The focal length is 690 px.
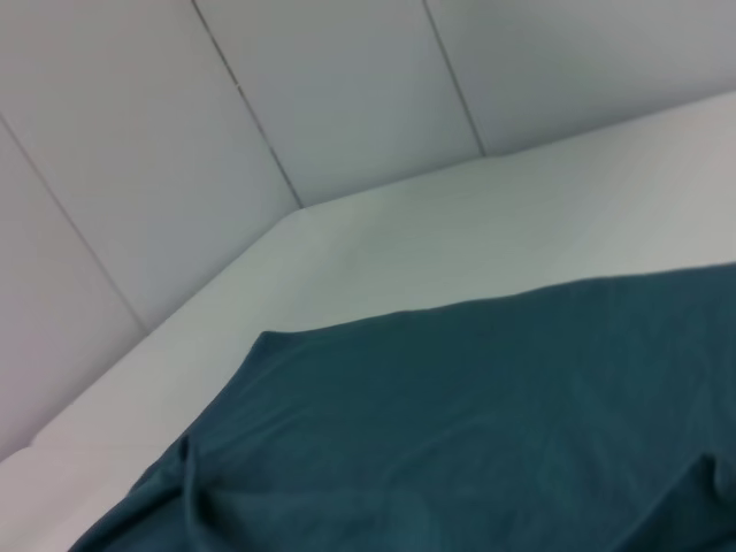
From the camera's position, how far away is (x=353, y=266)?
2.751 feet

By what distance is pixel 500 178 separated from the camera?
0.880 metres

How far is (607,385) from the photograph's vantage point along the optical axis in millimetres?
436

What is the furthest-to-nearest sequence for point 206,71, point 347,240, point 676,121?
point 206,71, point 347,240, point 676,121

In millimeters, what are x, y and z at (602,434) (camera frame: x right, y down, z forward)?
(130, 89, 400)

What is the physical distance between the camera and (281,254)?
3.355 feet

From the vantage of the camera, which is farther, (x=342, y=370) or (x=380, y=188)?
(x=380, y=188)

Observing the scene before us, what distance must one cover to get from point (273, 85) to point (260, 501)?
77.2 centimetres

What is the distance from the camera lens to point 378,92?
1018mm

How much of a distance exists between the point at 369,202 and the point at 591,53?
1.224ft

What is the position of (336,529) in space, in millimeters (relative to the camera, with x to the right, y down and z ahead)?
(-23, 154, 431)

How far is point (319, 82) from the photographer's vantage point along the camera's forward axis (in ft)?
3.479

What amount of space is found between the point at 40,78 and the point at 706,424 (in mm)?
861

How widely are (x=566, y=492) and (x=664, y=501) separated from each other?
0.088 metres

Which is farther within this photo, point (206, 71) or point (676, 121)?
point (206, 71)

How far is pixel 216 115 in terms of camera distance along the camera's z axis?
1.109 metres

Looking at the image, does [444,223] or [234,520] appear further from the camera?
[444,223]

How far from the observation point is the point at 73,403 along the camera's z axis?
866mm

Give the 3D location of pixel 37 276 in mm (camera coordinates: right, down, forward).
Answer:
(-420, -3, 877)

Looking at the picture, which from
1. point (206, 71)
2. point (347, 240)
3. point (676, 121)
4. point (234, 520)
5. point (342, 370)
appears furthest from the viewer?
point (206, 71)

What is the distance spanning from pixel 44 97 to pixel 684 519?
880mm

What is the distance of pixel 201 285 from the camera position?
1.068 meters

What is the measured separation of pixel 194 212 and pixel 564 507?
825 millimetres
